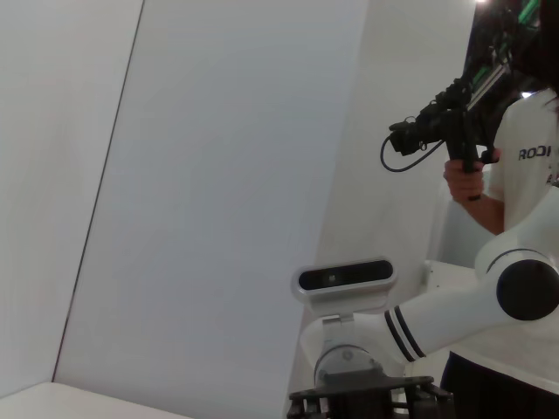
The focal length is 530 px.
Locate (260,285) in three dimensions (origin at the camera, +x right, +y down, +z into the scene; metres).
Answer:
(-0.022, 0.125, 0.907)

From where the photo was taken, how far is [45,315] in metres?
0.820

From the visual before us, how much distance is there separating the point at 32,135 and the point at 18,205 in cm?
9.4

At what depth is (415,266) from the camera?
1925mm

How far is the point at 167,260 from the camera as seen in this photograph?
2.930ft

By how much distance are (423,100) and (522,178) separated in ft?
3.366

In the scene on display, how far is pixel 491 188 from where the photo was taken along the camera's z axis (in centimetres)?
118.0

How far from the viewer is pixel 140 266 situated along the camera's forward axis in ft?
2.911

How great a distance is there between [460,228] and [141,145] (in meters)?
1.401

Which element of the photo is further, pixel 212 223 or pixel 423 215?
pixel 423 215

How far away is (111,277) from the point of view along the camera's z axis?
88.1 centimetres

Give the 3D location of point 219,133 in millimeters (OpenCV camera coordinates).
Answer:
(-93, -136, 913)

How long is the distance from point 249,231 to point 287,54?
1.042 feet

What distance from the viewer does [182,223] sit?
0.899 metres

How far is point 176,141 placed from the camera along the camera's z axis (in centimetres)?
90.5

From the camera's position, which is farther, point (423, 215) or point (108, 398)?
point (423, 215)

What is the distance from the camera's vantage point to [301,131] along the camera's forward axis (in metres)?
0.926

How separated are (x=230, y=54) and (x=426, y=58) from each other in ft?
4.587

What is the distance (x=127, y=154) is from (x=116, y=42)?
179 millimetres

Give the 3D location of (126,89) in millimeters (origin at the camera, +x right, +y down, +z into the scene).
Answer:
(-249, -207, 902)

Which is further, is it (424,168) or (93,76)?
(424,168)
